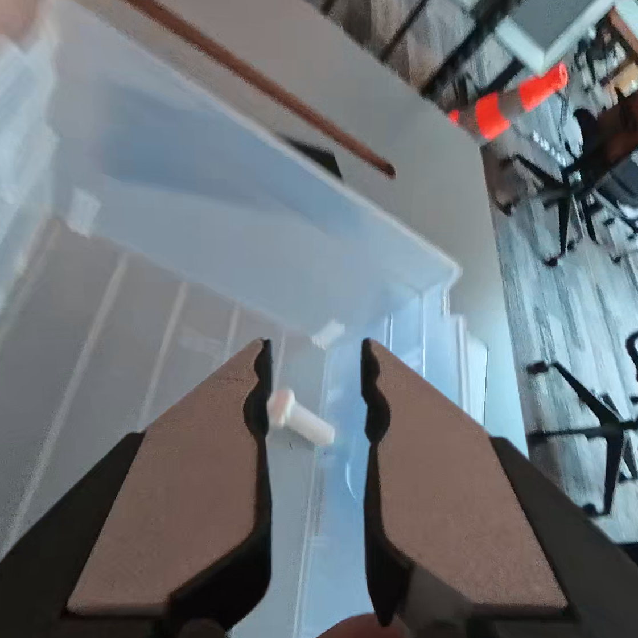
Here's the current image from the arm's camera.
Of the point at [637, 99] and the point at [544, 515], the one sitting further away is the point at [637, 99].
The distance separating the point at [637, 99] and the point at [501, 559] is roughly 280.0 centimetres.
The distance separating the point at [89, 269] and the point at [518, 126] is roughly 344.3 centimetres.
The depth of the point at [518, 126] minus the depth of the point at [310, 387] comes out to 287.2 centimetres.
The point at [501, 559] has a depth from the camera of 6.5 centimetres.
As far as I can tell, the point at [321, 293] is 28.4 centimetres from the camera.
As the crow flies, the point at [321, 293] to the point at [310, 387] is 6.1 centimetres.
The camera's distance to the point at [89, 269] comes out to 24.9 centimetres.
